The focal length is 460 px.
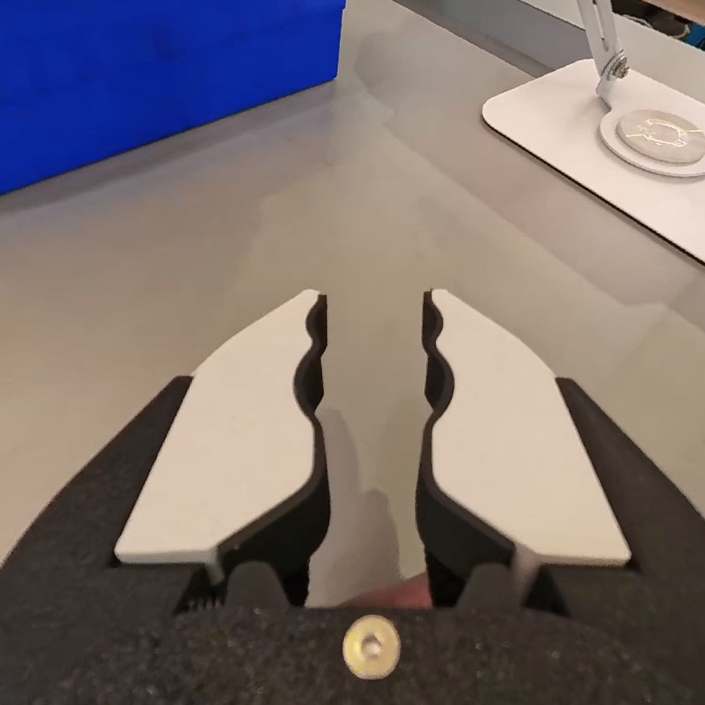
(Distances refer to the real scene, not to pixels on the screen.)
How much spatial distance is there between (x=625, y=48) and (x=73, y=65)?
1.504ft

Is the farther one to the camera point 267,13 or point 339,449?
point 267,13

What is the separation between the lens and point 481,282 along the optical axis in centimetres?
25.0

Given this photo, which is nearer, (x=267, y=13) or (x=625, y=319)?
(x=625, y=319)

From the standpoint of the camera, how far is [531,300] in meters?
0.243

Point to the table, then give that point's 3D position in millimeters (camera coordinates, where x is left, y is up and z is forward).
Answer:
(127, 286), at (117, 35, 247)

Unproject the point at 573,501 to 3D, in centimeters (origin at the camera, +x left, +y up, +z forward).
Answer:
(-3.4, -2.2, 6.9)

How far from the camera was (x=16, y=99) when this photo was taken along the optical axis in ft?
0.820

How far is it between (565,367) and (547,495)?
0.555ft

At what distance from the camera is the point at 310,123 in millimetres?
333

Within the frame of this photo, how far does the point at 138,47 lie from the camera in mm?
264

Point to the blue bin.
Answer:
(85, 50)

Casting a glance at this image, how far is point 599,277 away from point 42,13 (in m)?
0.319

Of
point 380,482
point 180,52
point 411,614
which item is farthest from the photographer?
point 180,52

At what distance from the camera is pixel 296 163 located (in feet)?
1.004

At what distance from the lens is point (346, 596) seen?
0.169 meters

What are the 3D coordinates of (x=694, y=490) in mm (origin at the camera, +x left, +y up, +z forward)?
(-145, -58, 188)

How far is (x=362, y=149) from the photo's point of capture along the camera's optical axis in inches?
12.41

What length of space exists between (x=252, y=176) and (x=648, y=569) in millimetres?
296
